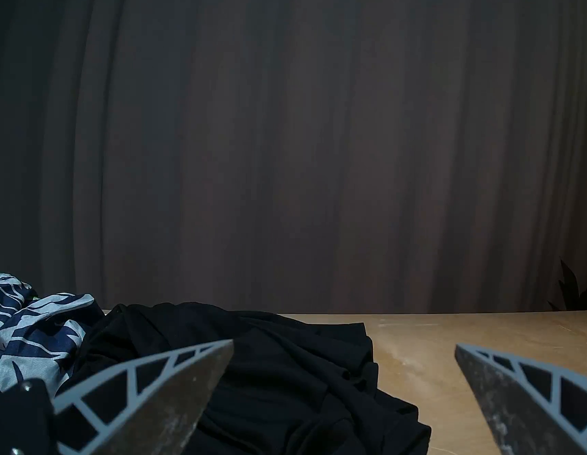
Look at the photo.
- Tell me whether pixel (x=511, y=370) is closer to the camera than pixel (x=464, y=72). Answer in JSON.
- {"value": true}
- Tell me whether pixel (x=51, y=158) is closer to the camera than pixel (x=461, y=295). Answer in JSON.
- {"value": true}
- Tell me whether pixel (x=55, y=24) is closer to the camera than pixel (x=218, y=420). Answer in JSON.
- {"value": false}
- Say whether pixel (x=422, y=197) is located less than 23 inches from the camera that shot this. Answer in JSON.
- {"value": false}
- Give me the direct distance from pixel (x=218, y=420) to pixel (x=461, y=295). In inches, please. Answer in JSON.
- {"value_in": 45}
